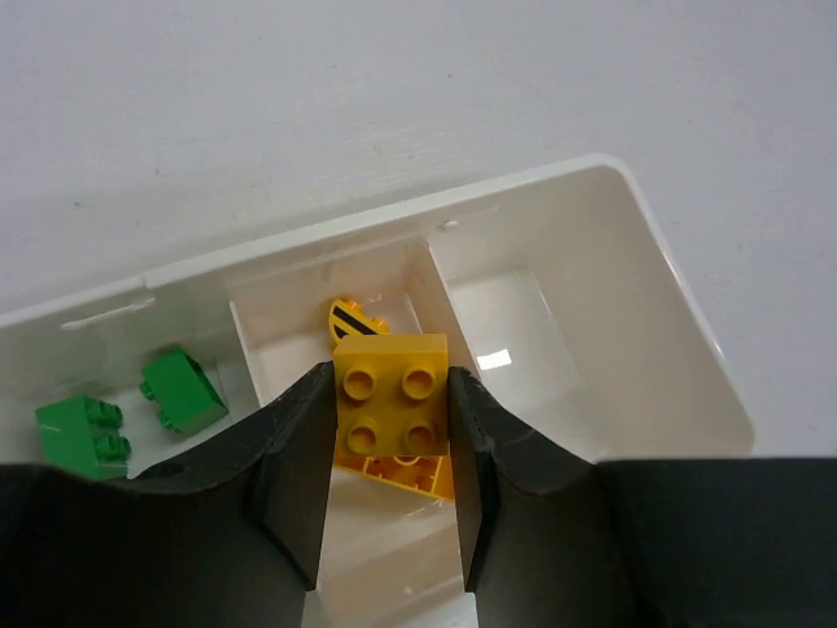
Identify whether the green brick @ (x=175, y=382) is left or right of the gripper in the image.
left
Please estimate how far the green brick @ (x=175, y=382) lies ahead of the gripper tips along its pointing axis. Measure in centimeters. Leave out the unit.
3.9
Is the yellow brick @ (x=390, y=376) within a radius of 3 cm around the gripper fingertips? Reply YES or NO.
YES
